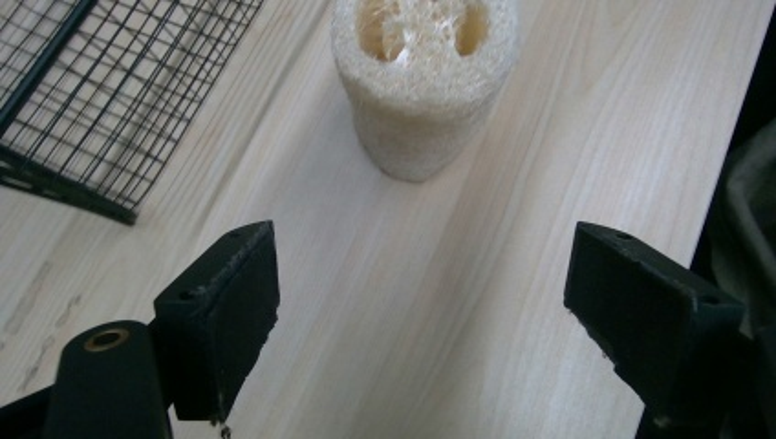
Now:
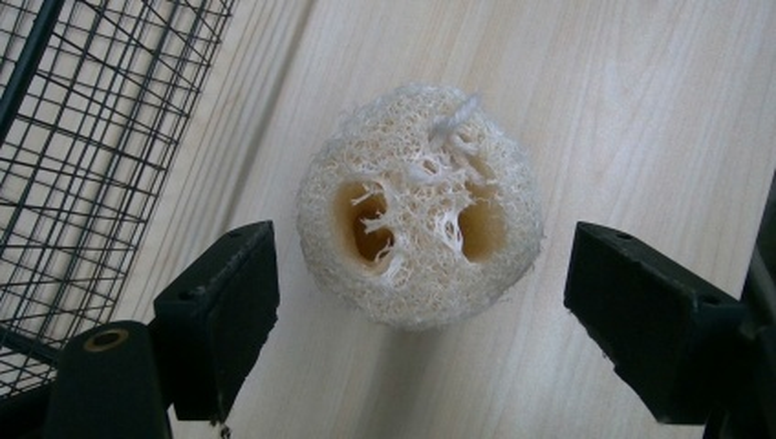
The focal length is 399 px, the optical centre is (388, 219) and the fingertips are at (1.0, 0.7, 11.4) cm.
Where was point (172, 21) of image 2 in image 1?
out of view
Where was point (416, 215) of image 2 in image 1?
[421, 16]
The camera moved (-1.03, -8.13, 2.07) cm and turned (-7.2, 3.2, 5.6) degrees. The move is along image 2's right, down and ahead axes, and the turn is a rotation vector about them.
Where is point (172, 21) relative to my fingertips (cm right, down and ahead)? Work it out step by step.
Same point in image 1: out of view, so can't triangulate
Estimated depth ≈ 19.2 cm
Right of the camera ≈ -10.5 cm
Down from the camera ≈ -9.7 cm
Offset = (right, down, depth) - fingertips = (-10.5, -9.7, 19.2) - (1.0, 0.7, 11.4) = (-11.5, -10.4, 7.8) cm
Is that point where the fingertips would close? no
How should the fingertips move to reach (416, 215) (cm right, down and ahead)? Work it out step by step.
Same point in image 1: (421, 16)
Lens distortion: small
With the camera's turn undone = (421, 16) rotated by (7.2, -3.2, -5.6) degrees = (376, -53)
Shift in y = -53 - 215 = -268 px
Pixels from centre = -53 - 219 = -272 px
Depth = (focal length · move down - pixels from centre · move ahead) / shift = (399 · (-8.13) - (-272) · 2.07) / (-268) = (-3243.87 - (-563.04)) / (-268) = -2680.83 / (-268) = 10.0 cm
Right of the camera = (x - centre x) · depth / focal length = (416 - 388) · 10.0 / 399 = 0.7 cm
Down from the camera = (y - centre y) · depth / focal length = (215 - 219) · 10.0 / 399 = -0.1 cm
Offset = (right, down, depth) - fingertips = (0.7, -0.1, 10.0) - (1.0, 0.7, 11.4) = (-0.3, -0.8, -1.4) cm
Is that point where the fingertips would close? maybe
